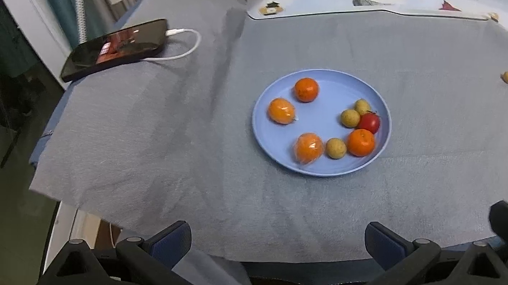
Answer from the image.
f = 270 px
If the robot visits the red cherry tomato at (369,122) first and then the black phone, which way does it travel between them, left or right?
Left.
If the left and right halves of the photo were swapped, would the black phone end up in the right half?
Yes.
